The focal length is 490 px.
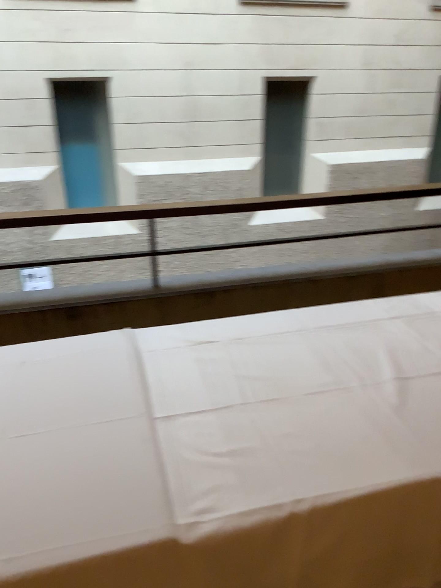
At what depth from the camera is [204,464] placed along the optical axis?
1.08m

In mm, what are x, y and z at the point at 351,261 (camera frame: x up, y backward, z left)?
(155, -2939, -796)

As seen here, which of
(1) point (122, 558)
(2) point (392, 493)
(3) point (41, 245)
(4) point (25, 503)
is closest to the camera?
(1) point (122, 558)

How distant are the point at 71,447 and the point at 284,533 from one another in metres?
0.51

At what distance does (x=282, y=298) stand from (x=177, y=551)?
6.20ft

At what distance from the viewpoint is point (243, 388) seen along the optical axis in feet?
4.41

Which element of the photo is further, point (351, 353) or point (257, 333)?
point (257, 333)

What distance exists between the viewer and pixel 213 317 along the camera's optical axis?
2555 mm

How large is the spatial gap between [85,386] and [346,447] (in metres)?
0.71

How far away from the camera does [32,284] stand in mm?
2422

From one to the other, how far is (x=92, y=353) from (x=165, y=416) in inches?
15.6

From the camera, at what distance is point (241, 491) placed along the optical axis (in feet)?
3.29

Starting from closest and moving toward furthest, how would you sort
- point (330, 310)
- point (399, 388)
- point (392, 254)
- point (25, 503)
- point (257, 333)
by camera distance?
point (25, 503) → point (399, 388) → point (257, 333) → point (330, 310) → point (392, 254)

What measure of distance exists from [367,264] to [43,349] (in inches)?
80.5

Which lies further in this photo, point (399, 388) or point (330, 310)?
point (330, 310)

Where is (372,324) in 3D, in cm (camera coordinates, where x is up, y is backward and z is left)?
(-13, -168, -53)

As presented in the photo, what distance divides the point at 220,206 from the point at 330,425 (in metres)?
1.57

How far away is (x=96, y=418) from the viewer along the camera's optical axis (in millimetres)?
1222

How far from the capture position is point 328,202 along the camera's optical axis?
8.84 ft

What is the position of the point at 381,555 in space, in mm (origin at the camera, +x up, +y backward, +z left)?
(-609, -1104, -367)

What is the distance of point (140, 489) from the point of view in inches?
39.6

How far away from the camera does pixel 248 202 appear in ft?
8.56

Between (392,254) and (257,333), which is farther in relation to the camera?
(392,254)
